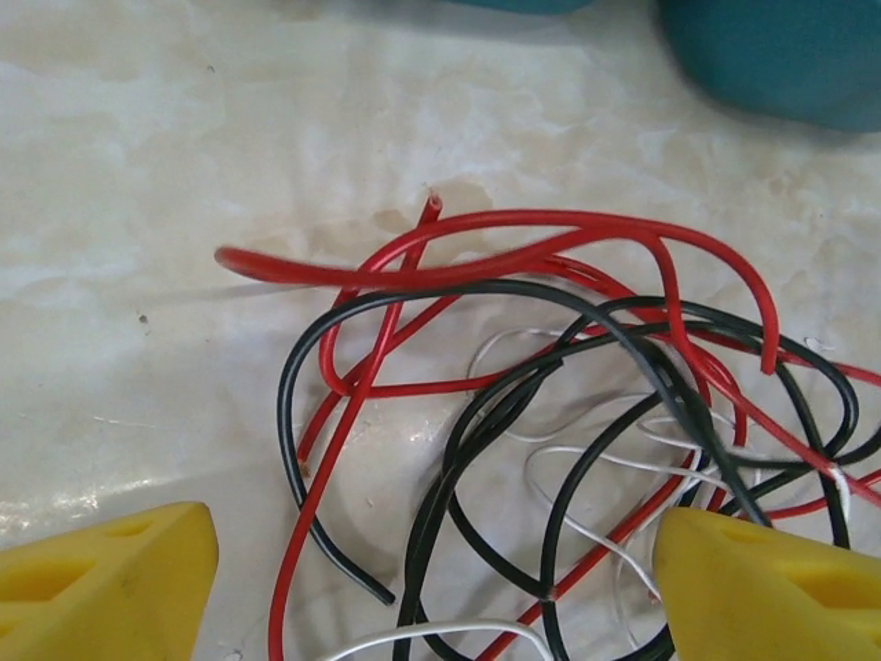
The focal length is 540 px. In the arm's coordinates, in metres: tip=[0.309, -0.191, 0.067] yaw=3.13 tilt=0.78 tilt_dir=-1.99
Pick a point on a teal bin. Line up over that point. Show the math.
Teal bin: pixel (800, 61)
Spot straight below the gripper: (360, 510)
Error right in the picture ≈ 0.136 m
Error up in the picture ≈ 0.147 m
Picture right, in the arm's axes = (cos(yaw), sin(yaw)) = (cos(3.13), sin(3.13)) = (-1.000, 0.012)
Picture up, in the arm's axes = (-sin(yaw), cos(yaw)) = (-0.012, -1.000)
Move = error right × picture right + error up × picture up = 0.136 × (-1.000, 0.012) + 0.147 × (-0.012, -1.000) = (-0.138, -0.145) m
Goal = tip + move = (0.309, -0.191) + (-0.138, -0.145) = (0.171, -0.336) m
Distance to move = √((-0.138)² + (-0.145)²) = 0.200 m
Lined up before the move (within 0.02 m)? 0.200 ≥ 0.02, so no
